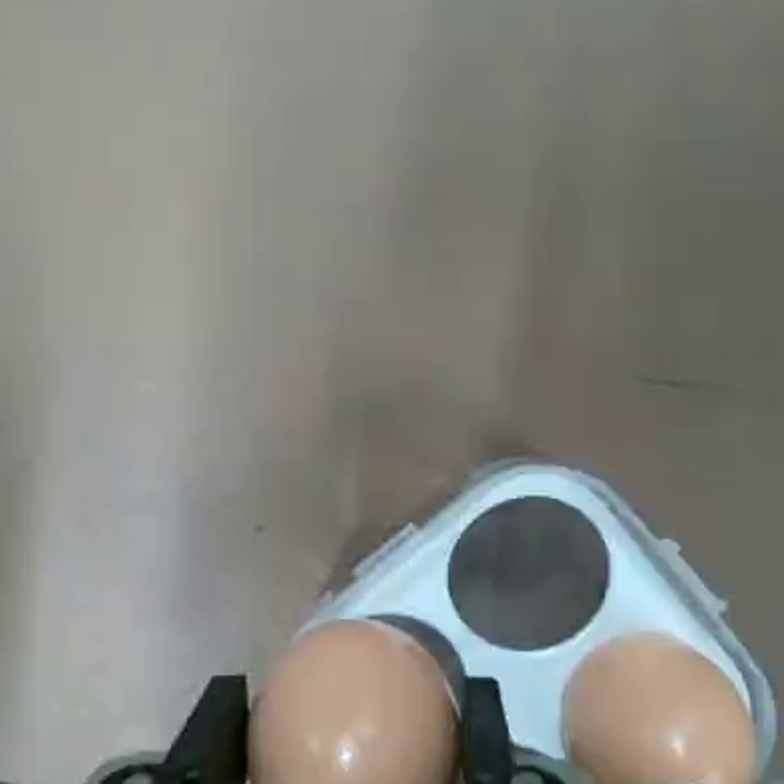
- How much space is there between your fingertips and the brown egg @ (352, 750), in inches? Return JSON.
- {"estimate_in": 1.0}
